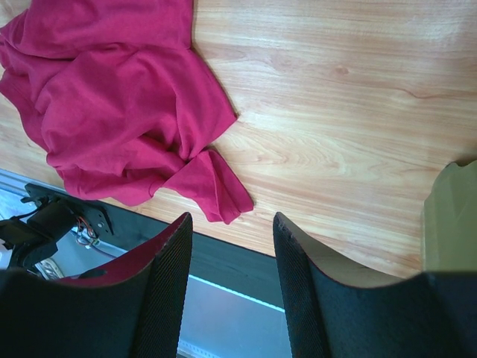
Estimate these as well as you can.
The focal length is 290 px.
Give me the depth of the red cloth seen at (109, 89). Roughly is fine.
About 278 mm
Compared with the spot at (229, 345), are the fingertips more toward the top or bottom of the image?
Top
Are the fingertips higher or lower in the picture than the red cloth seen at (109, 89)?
Lower
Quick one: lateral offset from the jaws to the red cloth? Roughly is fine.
Left 121 mm
